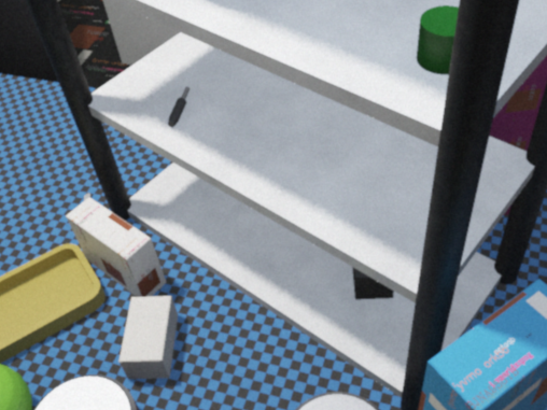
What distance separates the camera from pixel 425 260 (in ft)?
1.20

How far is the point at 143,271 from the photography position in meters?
0.58

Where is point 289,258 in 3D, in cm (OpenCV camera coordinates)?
(1.5, 5.0, 60.9)

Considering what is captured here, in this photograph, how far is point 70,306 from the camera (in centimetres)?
58.6

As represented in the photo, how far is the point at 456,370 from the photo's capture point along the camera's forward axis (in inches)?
14.27

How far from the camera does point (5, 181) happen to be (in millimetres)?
724

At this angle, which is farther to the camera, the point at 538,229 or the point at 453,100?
the point at 538,229

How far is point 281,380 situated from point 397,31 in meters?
0.31

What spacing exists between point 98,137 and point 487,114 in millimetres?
399

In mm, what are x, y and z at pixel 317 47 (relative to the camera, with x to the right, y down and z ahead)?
(24, -87, 357)

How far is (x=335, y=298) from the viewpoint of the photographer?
0.58m

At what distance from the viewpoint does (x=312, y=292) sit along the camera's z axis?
583mm

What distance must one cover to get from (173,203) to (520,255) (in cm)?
33.6

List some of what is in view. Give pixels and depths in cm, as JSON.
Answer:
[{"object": "plug", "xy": [178, 109], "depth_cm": 53.6}, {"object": "cylinder", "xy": [436, 39], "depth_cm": 31.9}, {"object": "box", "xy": [500, 373], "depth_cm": 35.9}]

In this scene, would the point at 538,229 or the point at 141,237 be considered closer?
the point at 141,237

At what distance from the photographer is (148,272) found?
0.58 metres

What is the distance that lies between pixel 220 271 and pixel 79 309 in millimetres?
130
